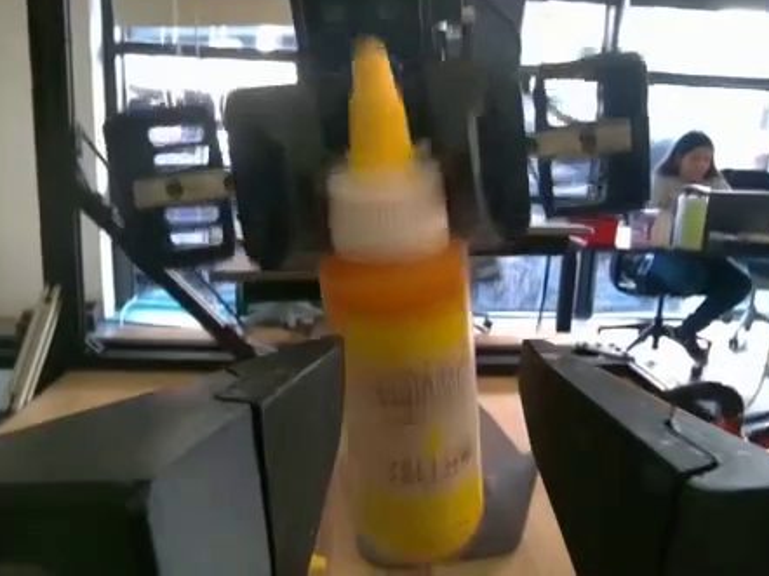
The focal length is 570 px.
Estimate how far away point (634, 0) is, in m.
3.205
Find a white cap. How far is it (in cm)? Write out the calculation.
Location: (388, 220)
Edges: (330, 219), (444, 207)
Span in pixels = sqrt((444 - 330)^2 + (219 - 207)^2) = 115 px
Actual span: about 2.4 cm
Depth = focal length * actual span / span in pixels = 570 * 2.4 / 115 = 11.9 cm
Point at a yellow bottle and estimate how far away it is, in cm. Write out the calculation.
Location: (397, 265)
Edges: (326, 306), (468, 297)
Span in pixels = sqrt((468 - 326)^2 + (306 - 297)^2) = 142 px
Actual span: about 3.2 cm
Depth = focal length * actual span / span in pixels = 570 * 3.2 / 142 = 12.8 cm
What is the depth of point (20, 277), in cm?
323.7
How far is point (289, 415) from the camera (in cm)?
7.7
